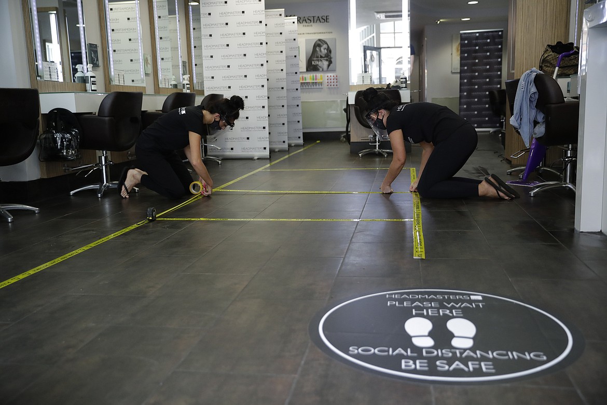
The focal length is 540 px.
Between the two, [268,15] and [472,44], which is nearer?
[268,15]

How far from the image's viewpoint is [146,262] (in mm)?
3125

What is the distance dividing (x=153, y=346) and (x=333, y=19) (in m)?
12.4

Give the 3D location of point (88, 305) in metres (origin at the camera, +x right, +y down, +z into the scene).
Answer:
(-0.97, 0.47, 2.45)

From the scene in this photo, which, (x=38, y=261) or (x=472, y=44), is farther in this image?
(x=472, y=44)

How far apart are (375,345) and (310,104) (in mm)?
12007

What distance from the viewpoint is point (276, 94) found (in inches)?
409

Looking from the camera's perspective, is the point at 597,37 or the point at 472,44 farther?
the point at 472,44

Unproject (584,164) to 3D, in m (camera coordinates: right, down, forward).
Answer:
(1.82, -0.25, 3.47)

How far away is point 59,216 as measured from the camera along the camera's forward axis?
4.66 meters

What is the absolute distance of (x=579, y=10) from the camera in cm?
602

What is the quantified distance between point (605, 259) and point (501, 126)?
8.61 m

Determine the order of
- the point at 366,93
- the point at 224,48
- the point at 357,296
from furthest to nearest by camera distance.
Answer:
1. the point at 224,48
2. the point at 366,93
3. the point at 357,296

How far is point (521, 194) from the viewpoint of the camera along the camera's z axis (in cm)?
487

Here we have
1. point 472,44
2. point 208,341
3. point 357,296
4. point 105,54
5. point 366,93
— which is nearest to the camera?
point 208,341

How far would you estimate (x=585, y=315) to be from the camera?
2121mm

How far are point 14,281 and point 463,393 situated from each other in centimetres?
240

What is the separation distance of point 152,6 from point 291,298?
7453 millimetres

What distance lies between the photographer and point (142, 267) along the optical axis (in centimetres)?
302

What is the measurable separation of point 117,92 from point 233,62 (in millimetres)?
3776

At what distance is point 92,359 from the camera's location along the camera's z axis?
1901 millimetres

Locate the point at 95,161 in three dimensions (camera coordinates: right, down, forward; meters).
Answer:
(-2.50, -0.49, 6.45)

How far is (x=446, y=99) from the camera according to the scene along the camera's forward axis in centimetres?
1603
